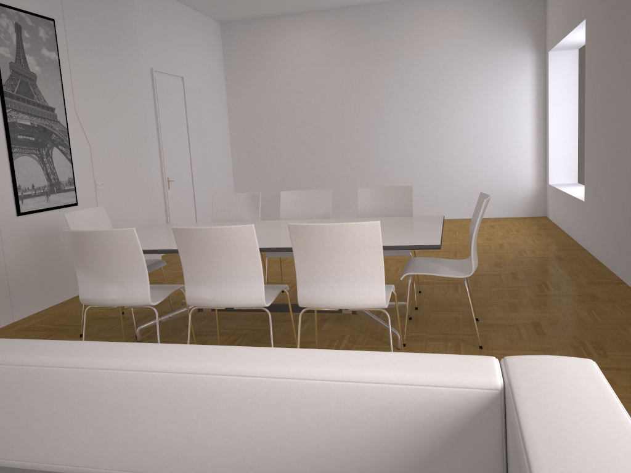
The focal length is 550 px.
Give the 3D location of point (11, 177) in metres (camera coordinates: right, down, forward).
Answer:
(-2.58, -0.41, 4.63)

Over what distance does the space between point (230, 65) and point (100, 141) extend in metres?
4.11

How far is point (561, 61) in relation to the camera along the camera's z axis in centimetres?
795

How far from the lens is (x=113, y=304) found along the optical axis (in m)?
3.19

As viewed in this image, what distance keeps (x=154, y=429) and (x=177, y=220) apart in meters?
6.69

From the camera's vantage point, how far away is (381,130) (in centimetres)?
895

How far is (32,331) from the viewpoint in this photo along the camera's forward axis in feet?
14.2

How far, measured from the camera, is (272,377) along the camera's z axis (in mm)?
1133

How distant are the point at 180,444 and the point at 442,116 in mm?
8161

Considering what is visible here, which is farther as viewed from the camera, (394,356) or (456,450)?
(394,356)

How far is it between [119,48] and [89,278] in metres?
3.89

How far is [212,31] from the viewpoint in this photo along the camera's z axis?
9.04 meters

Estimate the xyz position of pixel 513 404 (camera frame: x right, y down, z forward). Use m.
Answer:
(0.34, 0.31, 0.94)

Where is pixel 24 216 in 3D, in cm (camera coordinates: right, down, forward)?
(-254, -7, 477)

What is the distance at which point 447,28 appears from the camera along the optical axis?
8.47 m

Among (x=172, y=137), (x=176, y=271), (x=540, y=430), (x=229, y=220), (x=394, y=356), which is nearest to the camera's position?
(x=540, y=430)

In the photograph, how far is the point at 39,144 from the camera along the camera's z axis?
4937 mm

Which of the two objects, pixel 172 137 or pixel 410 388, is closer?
pixel 410 388

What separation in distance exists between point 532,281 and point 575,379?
13.6ft

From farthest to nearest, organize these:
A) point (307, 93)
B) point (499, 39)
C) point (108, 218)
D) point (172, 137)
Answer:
point (307, 93), point (499, 39), point (172, 137), point (108, 218)

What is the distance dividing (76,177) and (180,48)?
3306 millimetres

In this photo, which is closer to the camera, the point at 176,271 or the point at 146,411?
the point at 146,411

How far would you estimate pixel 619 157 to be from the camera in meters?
4.70
